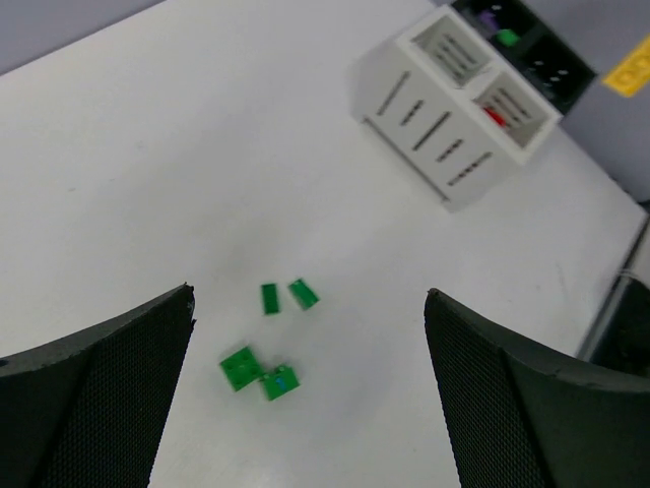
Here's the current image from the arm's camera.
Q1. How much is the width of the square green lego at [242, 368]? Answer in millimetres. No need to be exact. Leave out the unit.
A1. 31

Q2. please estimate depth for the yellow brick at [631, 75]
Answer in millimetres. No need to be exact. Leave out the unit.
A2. 406

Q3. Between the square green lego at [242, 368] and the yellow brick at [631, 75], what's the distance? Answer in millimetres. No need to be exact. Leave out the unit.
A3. 491

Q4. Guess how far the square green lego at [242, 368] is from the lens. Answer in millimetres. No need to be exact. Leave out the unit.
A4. 374

